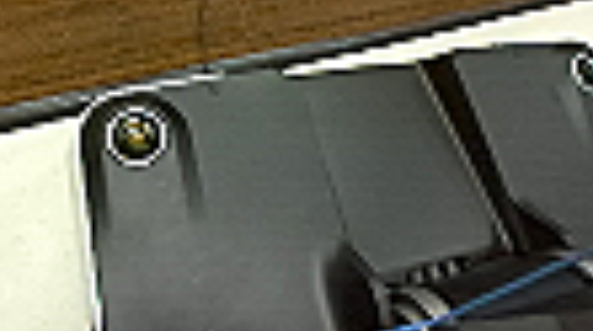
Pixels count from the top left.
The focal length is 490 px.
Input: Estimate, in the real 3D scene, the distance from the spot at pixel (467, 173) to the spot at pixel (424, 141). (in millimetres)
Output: about 61 millimetres
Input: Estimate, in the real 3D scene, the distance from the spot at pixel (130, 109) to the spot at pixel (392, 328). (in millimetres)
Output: about 295 millimetres
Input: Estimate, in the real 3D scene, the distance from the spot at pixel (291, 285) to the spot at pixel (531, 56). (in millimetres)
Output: about 422 millimetres
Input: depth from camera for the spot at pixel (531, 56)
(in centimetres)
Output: about 61 centimetres
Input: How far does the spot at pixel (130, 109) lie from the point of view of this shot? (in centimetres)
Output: about 44 centimetres
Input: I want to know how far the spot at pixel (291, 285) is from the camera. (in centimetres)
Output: about 44 centimetres
